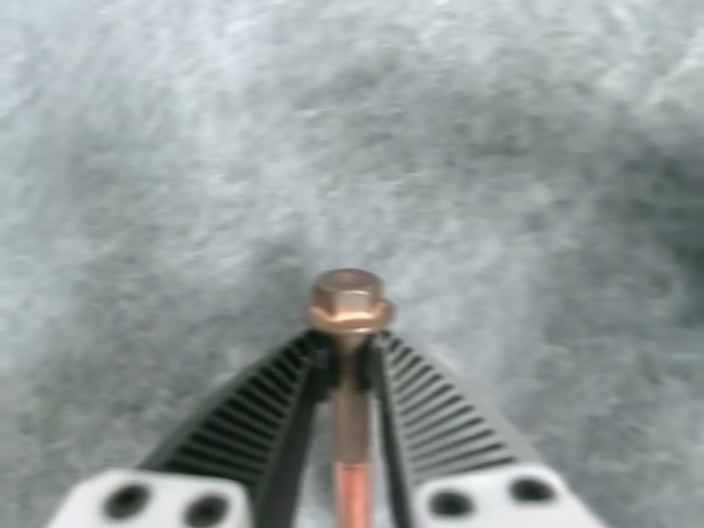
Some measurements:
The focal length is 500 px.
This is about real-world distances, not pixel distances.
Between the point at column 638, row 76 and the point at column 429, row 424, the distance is 5.0 inches.
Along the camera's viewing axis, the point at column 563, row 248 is 5.8 inches out.
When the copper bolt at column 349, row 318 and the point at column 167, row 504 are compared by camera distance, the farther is the copper bolt at column 349, row 318.
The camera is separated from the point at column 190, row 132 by 6.7 inches.
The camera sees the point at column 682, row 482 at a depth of 5.2 inches.
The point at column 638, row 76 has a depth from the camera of 5.9 inches.
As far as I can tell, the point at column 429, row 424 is 3.5 inches from the camera.
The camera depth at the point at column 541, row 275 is 5.7 inches.
